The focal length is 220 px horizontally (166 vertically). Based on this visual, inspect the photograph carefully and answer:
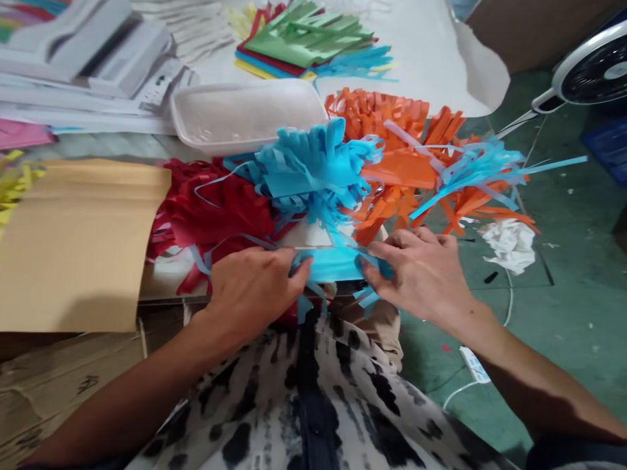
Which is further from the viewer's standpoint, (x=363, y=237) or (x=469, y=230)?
(x=469, y=230)

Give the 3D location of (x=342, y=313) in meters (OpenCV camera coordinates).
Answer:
(0.065, 0.239, 0.500)

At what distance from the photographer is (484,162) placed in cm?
29.7

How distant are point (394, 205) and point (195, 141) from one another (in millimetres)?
296

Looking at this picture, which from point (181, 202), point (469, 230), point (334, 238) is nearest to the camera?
point (181, 202)

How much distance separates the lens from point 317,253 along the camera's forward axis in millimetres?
290

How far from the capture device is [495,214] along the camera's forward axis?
0.333 m

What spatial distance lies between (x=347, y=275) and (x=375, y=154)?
8.17 inches

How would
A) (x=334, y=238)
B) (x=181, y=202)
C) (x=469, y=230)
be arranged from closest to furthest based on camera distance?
(x=181, y=202) → (x=334, y=238) → (x=469, y=230)

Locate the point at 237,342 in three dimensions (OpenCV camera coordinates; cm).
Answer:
(-6.4, 12.1, 18.2)

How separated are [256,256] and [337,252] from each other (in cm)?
12.2

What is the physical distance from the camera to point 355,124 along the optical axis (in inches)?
13.28

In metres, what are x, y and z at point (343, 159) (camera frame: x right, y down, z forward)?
(0.039, -0.131, 0.287)

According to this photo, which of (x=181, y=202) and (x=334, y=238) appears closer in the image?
(x=181, y=202)

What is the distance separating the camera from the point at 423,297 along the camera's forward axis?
0.718ft

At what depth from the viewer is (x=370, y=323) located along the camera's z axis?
1.548 ft

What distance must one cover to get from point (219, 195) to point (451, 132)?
15.79 inches

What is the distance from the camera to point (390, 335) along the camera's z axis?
0.476 metres

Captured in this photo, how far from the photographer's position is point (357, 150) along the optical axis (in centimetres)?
29.6

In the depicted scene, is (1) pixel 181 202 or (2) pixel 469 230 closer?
(1) pixel 181 202

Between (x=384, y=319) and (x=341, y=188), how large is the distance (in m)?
0.397

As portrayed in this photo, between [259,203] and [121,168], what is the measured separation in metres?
0.172

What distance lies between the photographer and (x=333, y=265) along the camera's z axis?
0.290 meters
